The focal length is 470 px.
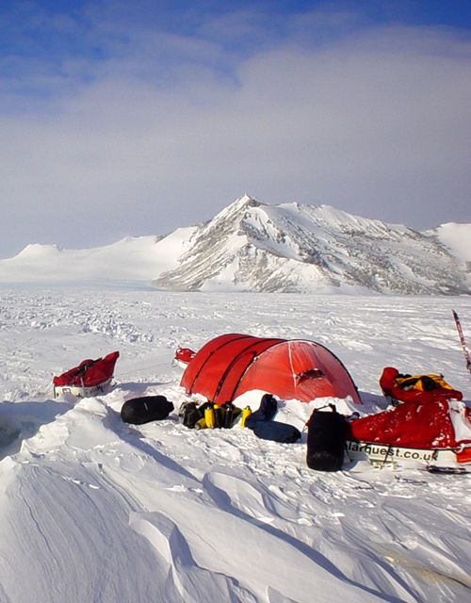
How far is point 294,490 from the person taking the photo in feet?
14.3

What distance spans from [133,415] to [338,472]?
3.11 metres

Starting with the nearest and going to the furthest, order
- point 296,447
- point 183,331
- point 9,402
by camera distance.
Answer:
point 296,447, point 9,402, point 183,331

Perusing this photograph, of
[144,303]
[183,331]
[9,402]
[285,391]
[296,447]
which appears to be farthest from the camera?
[144,303]

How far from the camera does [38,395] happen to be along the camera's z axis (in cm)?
923

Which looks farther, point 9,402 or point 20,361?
point 20,361

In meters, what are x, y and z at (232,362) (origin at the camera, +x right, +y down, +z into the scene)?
(-0.05, 1.01, 7.77)

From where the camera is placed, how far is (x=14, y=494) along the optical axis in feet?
11.8

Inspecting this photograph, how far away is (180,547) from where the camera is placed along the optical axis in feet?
10.5

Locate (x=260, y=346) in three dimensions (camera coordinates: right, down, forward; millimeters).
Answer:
(419, 751, 7848)

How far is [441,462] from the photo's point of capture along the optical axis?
16.3 ft

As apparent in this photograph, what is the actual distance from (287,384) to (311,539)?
3.60 meters

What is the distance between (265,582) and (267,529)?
24.5 inches

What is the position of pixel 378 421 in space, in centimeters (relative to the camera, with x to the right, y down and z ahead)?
(159, 134, 520)

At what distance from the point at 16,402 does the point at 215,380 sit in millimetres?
3680

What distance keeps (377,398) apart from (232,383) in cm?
288

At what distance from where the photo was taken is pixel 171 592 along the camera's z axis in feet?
9.12

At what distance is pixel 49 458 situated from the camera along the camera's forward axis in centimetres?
461

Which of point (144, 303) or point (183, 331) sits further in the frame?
point (144, 303)

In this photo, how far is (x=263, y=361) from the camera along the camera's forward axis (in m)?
7.37

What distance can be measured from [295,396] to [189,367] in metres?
2.63

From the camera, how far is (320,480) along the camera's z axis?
4.65m
